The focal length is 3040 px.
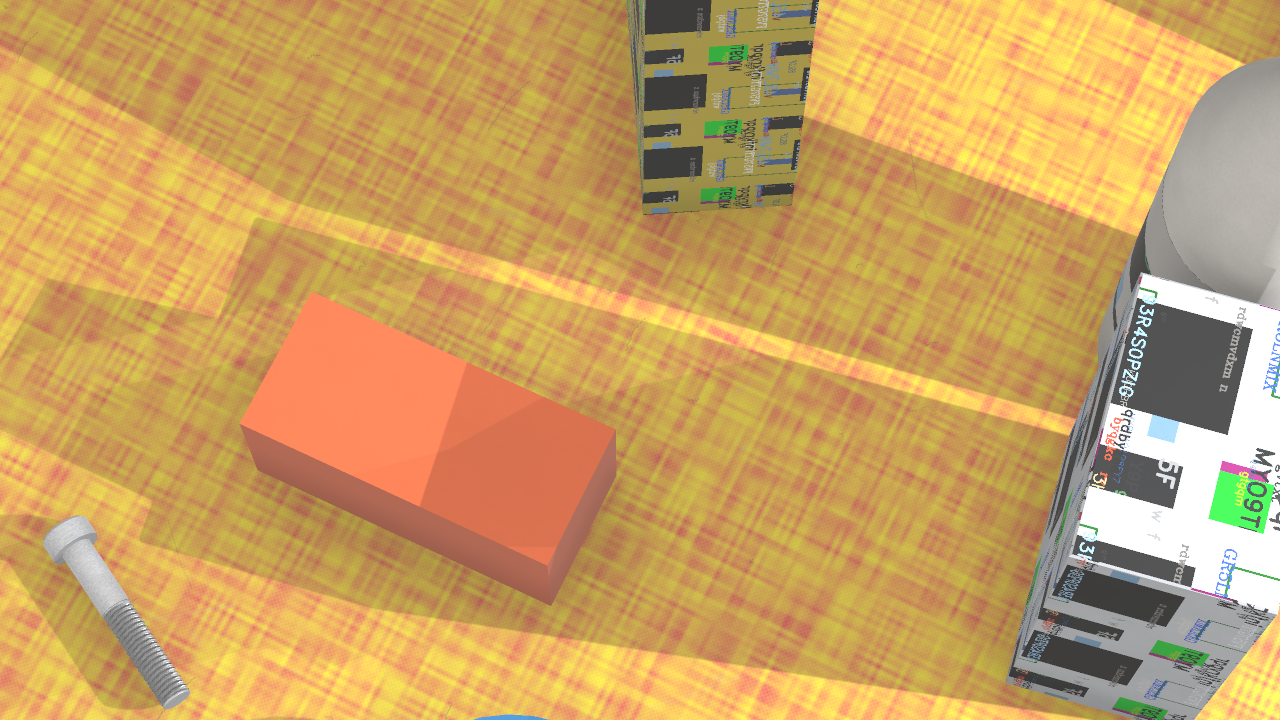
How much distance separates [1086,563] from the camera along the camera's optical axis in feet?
3.134

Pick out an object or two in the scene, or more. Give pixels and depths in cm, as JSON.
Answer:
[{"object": "box", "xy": [1162, 512], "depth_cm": 95.8}, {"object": "block", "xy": [431, 447], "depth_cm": 108.6}]

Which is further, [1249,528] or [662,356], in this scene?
[662,356]

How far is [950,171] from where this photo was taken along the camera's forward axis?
1.183 meters

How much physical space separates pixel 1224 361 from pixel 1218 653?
0.331 ft

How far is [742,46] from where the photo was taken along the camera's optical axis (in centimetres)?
103.8

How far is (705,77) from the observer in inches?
41.73

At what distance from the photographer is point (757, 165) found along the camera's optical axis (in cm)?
113.8

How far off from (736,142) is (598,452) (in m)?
0.127

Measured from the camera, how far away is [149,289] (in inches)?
45.90

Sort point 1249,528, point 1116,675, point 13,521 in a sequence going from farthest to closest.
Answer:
point 13,521 → point 1116,675 → point 1249,528

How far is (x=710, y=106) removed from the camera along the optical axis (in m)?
1.084

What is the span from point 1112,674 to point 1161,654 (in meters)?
0.042

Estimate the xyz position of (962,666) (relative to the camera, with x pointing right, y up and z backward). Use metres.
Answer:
(0.119, -0.113, -1.117)

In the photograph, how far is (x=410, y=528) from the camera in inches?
43.89

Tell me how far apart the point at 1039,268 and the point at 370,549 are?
0.912 ft

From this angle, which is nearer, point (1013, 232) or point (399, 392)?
point (399, 392)

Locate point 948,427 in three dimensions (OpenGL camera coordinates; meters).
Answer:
(0.117, -0.026, -1.148)
